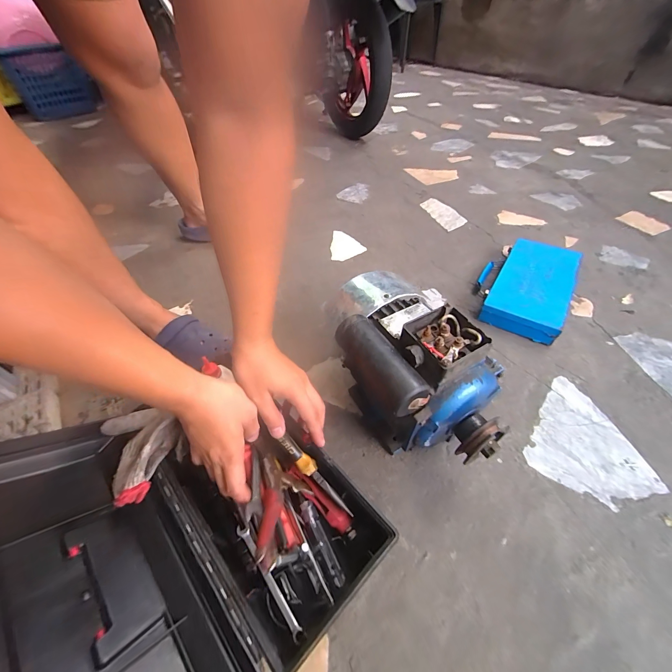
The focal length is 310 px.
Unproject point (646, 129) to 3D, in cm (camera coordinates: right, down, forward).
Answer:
(159.5, -106.1, 157.7)

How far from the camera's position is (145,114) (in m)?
0.568

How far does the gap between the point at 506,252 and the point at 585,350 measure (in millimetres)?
330

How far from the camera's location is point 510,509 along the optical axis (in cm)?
43.6

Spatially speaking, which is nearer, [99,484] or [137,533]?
[137,533]

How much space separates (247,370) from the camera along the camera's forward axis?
0.368 metres

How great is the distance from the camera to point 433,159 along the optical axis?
4.428ft

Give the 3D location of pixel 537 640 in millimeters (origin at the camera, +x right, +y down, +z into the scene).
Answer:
(232, 350, 353)

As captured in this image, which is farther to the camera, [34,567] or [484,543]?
[484,543]

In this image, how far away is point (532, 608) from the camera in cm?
37.1

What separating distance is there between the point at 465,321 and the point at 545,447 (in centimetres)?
27.6

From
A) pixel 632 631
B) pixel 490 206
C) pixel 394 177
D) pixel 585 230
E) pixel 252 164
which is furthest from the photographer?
pixel 394 177

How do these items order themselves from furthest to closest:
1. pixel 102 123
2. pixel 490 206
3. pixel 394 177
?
pixel 102 123 → pixel 394 177 → pixel 490 206

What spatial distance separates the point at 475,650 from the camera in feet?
1.152

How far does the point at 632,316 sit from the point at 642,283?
0.635 feet

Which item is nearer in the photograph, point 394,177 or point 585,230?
point 585,230

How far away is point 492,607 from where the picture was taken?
1.220ft

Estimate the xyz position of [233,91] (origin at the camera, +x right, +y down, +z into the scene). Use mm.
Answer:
(-79, -188, 236)

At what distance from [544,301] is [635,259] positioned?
39.3 cm

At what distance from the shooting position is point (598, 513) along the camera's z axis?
433mm

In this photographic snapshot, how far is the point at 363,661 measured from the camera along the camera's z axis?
13.59 inches

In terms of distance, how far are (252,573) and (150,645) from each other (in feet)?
0.355

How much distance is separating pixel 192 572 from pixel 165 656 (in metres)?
0.065
